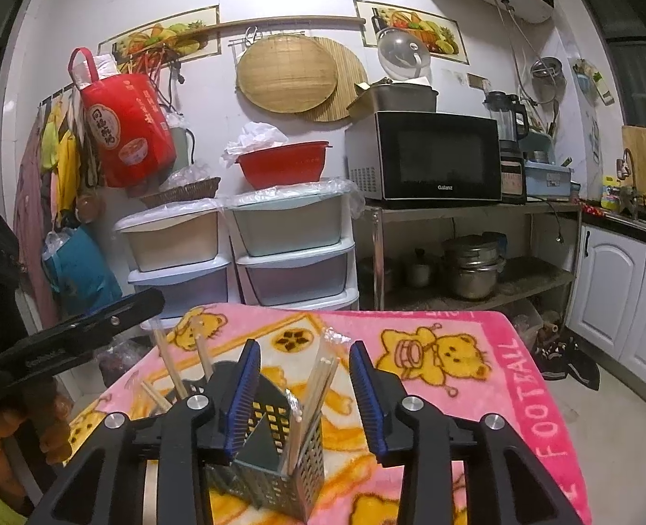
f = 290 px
What distance separates the blanket @ <492, 373> from the camera, in centimeters? Digits only.

39.1

From where the camera stands, is pixel <329, 424> or the caddy @ <275, 475> closer?

caddy @ <275, 475>

In this picture, how far from the camera is pixel <403, 414>, in centimeters? Digits only.

7.1

